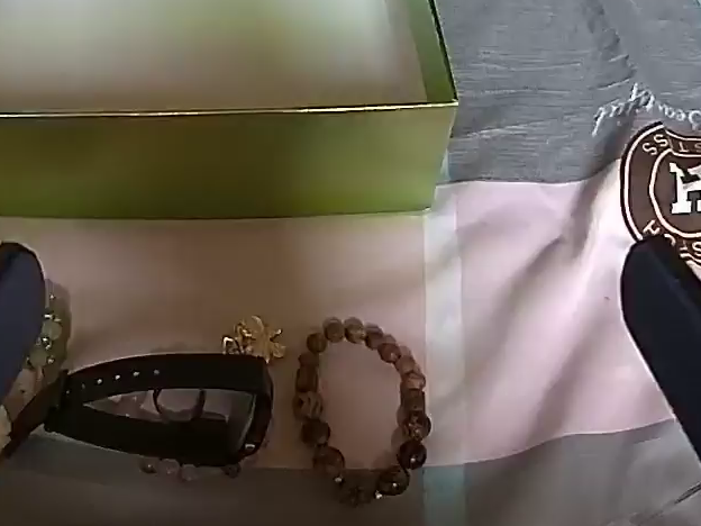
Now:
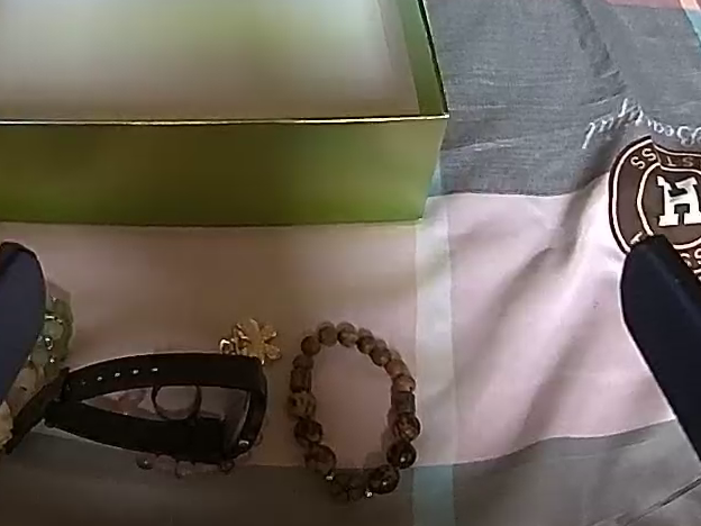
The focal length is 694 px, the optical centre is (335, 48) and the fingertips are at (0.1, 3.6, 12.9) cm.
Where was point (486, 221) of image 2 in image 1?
[496, 212]
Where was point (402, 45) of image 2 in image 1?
[408, 30]
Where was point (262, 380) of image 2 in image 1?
[267, 380]
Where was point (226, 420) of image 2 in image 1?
[231, 422]
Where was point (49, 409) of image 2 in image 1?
[49, 414]
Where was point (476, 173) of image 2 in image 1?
[485, 162]
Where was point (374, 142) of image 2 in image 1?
[380, 130]
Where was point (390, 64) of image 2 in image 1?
[395, 50]
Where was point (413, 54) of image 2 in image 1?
[419, 39]
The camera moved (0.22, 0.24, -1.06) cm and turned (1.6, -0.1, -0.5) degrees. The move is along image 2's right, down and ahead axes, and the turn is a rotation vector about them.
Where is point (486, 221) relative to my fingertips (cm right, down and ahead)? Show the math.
Same point in image 1: (496, 212)
Lens distortion: too large to triangulate
Estimated depth ≈ 31.2 cm
Right of the camera ≈ 7.1 cm
Down from the camera ≈ 8.1 cm
Offset = (right, down, depth) - fingertips = (7.1, 8.1, 31.2) - (0.1, 3.6, 12.9) = (7.0, 4.5, 18.3) cm
Between the fingers? no
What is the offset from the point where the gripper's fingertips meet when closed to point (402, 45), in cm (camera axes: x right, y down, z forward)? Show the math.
Same point in image 1: (408, 30)
Lens distortion: small
With the camera's turn undone = (408, 30) rotated by (-1.6, 0.1, 0.5) degrees = (409, 50)
Disparity in x = 409 - 402 = 7 px, too small to triangulate
Estimated depth ≈ 35.4 cm
Right of the camera = (x - centre x) · depth / focal length = (402 - 335) · 35.4 / 694 = 3.4 cm
Down from the camera = (y - centre y) · depth / focal length = (45 - 48) · 35.4 / 694 = -0.2 cm
Offset = (right, down, depth) - fingertips = (3.4, -0.2, 35.4) - (0.1, 3.6, 12.9) = (3.3, -3.8, 22.5) cm
Between the fingers? no
